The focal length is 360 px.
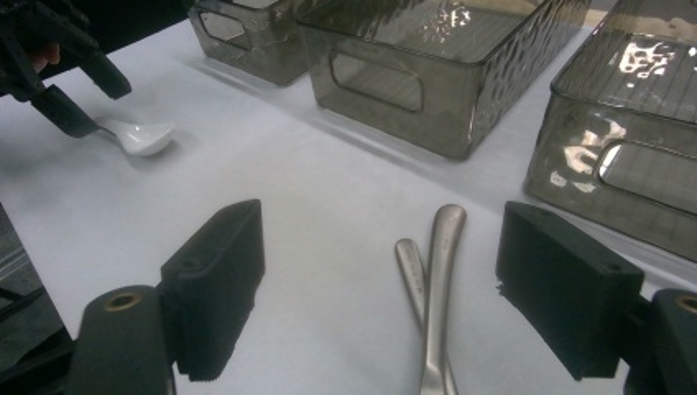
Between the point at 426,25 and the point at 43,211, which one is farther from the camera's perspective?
the point at 426,25

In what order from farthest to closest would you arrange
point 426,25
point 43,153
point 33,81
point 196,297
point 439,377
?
point 426,25
point 43,153
point 33,81
point 439,377
point 196,297

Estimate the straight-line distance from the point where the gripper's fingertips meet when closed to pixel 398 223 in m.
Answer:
0.120

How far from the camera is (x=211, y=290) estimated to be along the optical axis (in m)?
0.064

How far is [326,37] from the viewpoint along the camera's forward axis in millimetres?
261

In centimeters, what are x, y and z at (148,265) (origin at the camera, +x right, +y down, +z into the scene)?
(-12.9, 4.4, 23.1)

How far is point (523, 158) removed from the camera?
0.254m

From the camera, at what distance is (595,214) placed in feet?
0.673

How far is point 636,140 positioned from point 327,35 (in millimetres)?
199

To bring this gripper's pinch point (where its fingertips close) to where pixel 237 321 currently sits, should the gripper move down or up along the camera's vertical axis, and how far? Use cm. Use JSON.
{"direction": "down", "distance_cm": 2.1}

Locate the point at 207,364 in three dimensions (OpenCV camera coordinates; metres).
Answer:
(-0.027, 0.032, 0.067)

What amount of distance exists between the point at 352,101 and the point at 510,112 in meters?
0.129

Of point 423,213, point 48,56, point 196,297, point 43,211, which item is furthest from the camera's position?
point 48,56

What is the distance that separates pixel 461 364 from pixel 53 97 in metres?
0.329

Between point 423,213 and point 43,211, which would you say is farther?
point 43,211

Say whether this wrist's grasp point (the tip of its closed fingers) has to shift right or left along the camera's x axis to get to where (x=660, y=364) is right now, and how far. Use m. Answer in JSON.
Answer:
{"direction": "right", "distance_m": 0.042}

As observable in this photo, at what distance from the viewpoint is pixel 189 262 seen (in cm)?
6.6

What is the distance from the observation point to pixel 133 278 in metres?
0.225

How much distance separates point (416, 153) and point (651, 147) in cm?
13.9

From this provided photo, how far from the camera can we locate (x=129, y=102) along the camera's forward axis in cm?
37.6

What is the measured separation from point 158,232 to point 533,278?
0.240 metres

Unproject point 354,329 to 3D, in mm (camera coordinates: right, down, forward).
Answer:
(3, 69, 187)

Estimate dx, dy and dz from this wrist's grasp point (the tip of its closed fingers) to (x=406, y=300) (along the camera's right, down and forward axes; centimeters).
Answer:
(2.3, 4.9, 8.2)

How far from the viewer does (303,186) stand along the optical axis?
0.262 m

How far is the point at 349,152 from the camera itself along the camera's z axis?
282 mm

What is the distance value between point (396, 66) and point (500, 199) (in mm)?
110

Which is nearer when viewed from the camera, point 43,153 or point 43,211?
point 43,211
